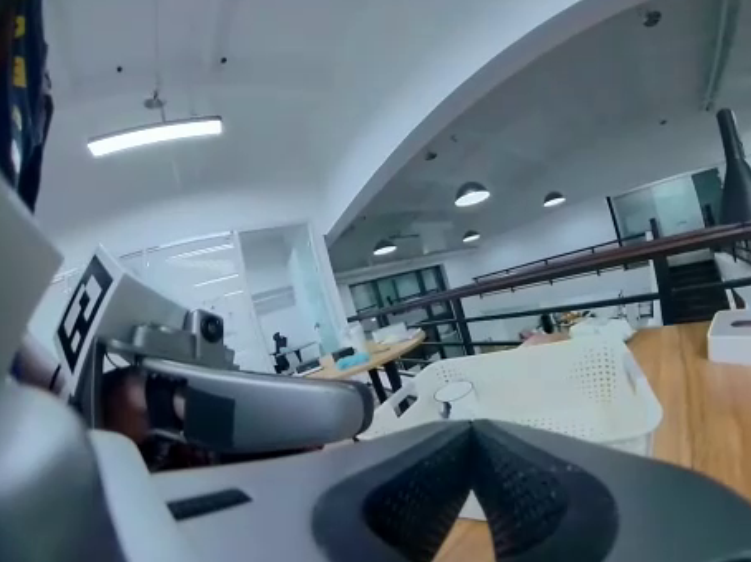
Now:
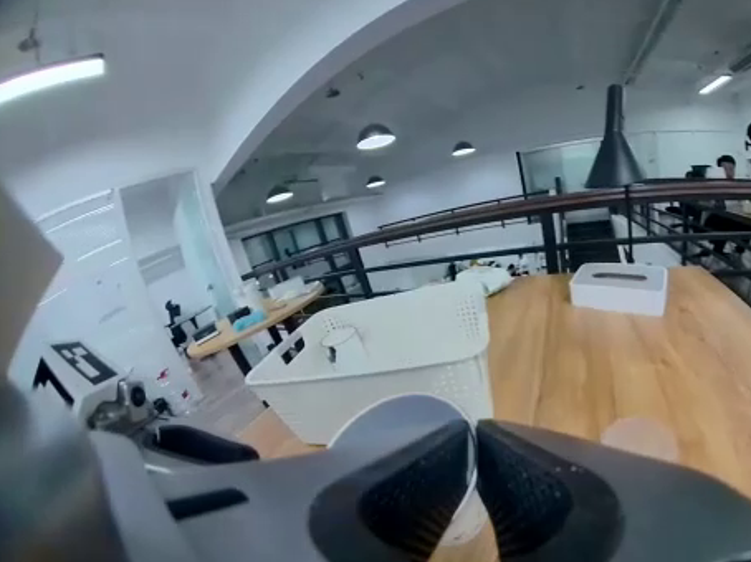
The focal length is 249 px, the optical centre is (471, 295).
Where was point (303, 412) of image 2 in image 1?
hidden
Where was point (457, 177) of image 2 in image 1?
[549, 227]
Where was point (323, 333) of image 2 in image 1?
[437, 386]
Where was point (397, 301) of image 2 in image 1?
[516, 357]
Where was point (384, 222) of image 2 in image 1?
[479, 273]
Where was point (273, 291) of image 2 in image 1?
[377, 335]
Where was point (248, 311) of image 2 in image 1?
[352, 351]
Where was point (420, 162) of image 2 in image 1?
[513, 216]
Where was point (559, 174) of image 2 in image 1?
[654, 215]
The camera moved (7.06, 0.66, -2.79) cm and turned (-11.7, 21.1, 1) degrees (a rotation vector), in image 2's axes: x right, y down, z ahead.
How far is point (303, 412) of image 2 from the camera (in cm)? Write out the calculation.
In image 1: hidden, so can't triangulate
Estimated depth: about 28.4 cm
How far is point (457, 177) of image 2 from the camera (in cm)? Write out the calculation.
In image 1: (549, 227)
Lens distortion: small
Without the rotation = (549, 227) rotated by (11.7, -21.1, -1) degrees = (455, 172)
Disparity in y = 172 - 177 = -5 px, too small to triangulate
Estimated depth: about 596.0 cm
